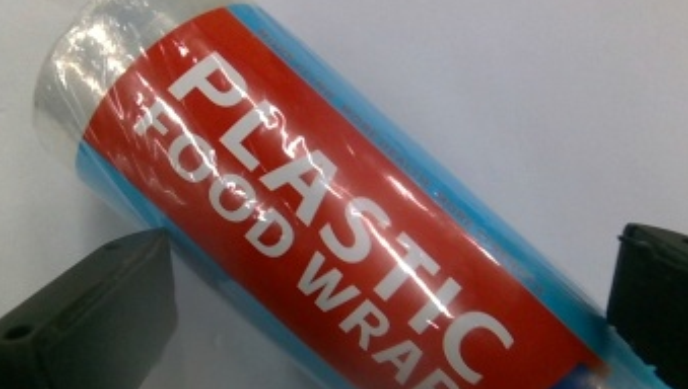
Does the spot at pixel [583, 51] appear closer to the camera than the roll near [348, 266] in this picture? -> No.
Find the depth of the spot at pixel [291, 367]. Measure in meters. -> Its depth is about 0.127 m.
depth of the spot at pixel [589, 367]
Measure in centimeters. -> I'd say 7.1 cm.
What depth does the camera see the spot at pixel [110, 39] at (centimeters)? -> Roughly 7.9 cm.
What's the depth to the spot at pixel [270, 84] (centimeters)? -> I'd say 7.8 cm.
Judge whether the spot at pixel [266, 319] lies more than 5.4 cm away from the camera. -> Yes.
